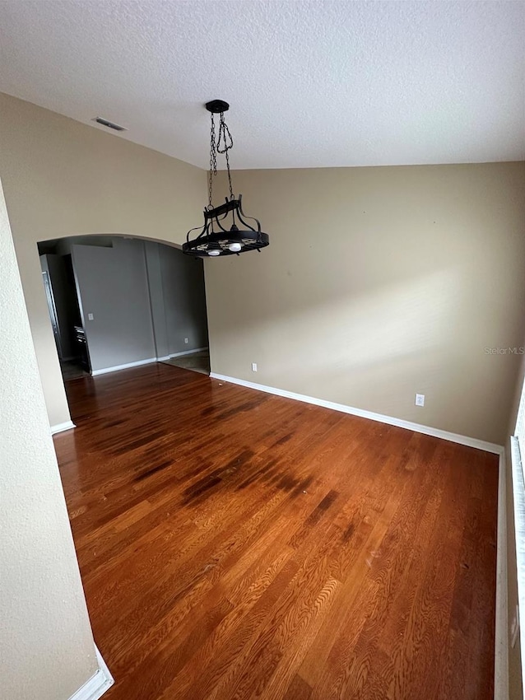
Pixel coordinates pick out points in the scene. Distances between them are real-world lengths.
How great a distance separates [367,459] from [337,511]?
2.46 ft

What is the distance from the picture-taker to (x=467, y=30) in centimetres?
117

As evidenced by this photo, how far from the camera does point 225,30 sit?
56.9 inches

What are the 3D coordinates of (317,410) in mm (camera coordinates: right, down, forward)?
(705, 778, 3778)

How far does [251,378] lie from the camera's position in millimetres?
4620

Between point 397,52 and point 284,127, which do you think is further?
point 284,127

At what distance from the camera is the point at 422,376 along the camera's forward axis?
3100 mm

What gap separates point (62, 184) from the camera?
3.05m

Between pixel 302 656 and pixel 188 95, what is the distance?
11.2 feet

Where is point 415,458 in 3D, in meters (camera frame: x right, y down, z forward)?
(1.43, 1.01, 2.75)

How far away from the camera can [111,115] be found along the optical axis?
2699 mm

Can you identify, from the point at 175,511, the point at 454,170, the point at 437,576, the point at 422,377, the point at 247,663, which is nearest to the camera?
the point at 247,663

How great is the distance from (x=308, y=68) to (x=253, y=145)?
1450 millimetres

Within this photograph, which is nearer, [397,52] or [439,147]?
[397,52]

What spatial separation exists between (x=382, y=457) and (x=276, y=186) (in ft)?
11.1

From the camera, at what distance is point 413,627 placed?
55.2 inches

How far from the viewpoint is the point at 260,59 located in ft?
5.36

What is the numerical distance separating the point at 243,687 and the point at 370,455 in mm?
1992

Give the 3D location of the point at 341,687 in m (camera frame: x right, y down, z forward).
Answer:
(0.32, 1.38, 1.20)

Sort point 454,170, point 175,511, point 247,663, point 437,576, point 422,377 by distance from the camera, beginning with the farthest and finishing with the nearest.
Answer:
point 422,377 → point 454,170 → point 175,511 → point 437,576 → point 247,663

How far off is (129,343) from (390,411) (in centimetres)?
503

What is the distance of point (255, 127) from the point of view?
8.21 ft

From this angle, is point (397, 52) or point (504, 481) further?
point (504, 481)
